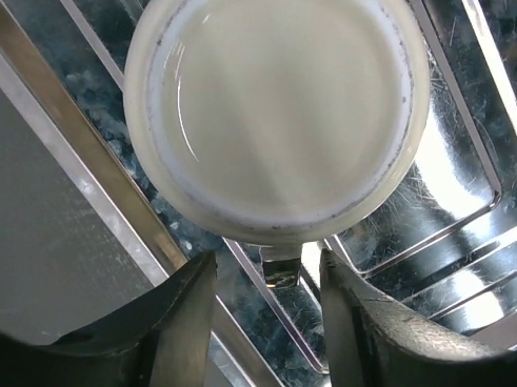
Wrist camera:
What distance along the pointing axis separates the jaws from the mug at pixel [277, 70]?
Around 0.3 in
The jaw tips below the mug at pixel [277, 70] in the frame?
Yes
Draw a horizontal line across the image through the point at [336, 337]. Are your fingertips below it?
No
